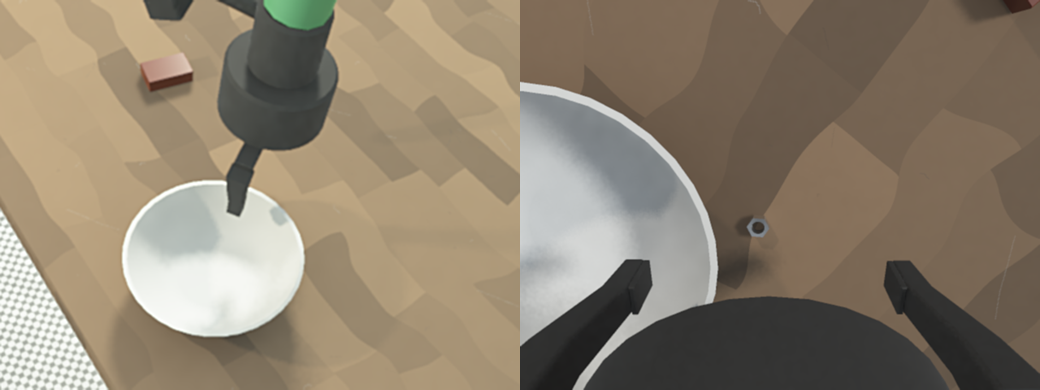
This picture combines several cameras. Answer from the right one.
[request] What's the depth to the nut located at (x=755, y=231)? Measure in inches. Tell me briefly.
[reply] In this image, the depth of the nut located at (x=755, y=231) is roughly 7.5 inches.
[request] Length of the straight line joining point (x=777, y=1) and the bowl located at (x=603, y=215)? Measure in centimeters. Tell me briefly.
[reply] From point (x=777, y=1) to the bowl located at (x=603, y=215) it is 12.9 centimeters.
